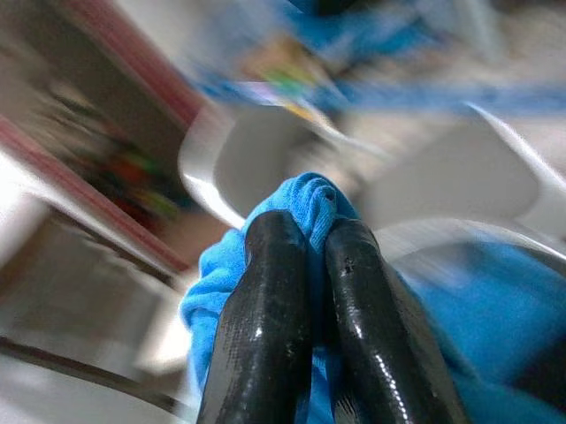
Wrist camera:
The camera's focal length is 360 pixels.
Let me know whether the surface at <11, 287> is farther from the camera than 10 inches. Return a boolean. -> True
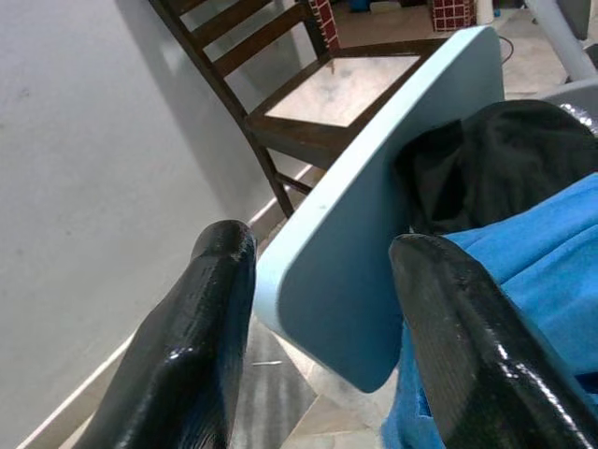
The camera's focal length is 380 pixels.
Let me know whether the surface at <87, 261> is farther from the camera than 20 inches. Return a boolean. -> True
